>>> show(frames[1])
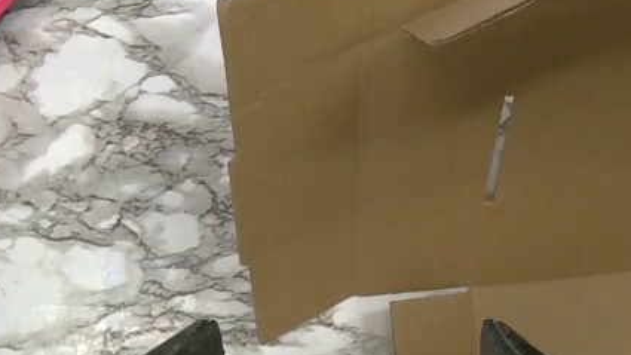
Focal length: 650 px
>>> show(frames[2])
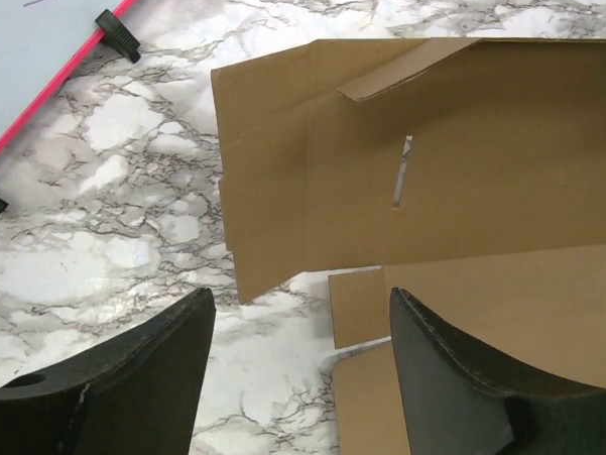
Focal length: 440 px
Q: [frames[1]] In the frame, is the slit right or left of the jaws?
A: right
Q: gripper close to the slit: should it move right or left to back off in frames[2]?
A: left
